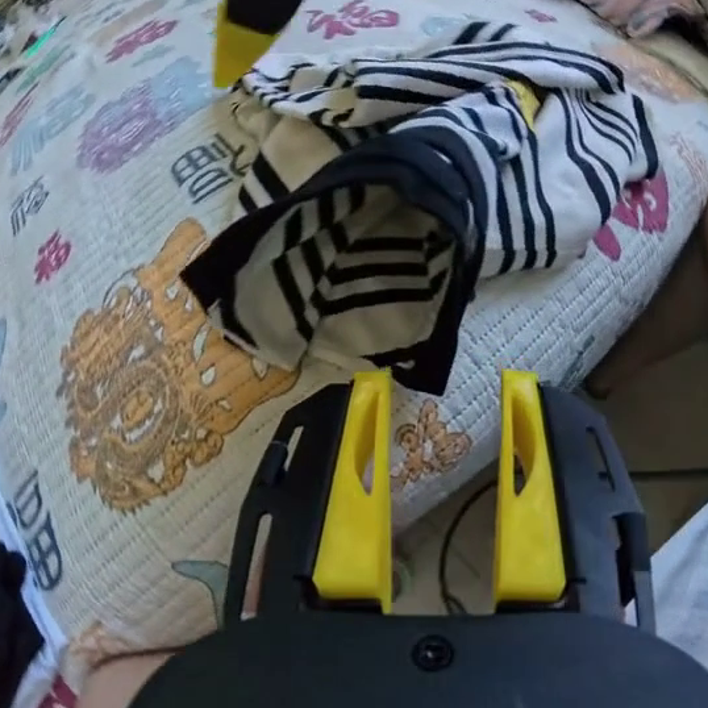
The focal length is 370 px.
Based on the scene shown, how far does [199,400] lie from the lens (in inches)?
9.47

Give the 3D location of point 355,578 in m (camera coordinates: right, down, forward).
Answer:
(-0.001, 0.043, 0.064)

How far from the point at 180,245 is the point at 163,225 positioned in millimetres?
34

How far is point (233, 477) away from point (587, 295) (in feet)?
0.989

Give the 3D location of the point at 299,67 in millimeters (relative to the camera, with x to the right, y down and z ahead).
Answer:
(-71, -284, 311)

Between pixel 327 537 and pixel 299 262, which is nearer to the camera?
pixel 327 537

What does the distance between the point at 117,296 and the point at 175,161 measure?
0.143 meters

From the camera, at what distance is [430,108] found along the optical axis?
8.24 inches

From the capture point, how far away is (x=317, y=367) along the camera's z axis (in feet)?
0.785

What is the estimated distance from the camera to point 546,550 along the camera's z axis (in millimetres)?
59

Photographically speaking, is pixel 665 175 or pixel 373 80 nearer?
pixel 373 80

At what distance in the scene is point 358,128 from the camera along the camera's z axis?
243 millimetres

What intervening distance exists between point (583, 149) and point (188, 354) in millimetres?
356

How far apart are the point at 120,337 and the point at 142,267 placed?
0.061m

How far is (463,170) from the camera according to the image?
0.586 feet

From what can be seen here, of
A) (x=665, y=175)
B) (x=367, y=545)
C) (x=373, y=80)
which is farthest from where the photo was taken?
(x=665, y=175)

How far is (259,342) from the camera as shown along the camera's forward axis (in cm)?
21.3

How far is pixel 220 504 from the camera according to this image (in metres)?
0.213

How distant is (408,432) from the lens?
0.235 metres

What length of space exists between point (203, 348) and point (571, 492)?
24.7 centimetres

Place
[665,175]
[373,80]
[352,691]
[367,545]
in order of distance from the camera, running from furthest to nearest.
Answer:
1. [665,175]
2. [373,80]
3. [367,545]
4. [352,691]

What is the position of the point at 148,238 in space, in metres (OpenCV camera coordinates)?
(-0.184, -0.098, 0.296)
